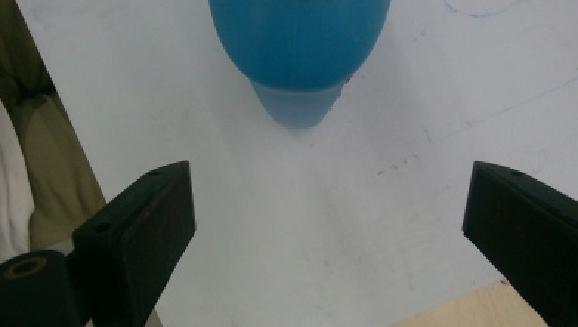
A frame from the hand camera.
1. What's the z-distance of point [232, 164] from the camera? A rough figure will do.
25 centimeters
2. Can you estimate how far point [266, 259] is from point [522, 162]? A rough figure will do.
21 centimeters
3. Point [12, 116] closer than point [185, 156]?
No
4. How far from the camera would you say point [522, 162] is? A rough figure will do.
24 centimeters
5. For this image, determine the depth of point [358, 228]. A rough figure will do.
25 centimeters
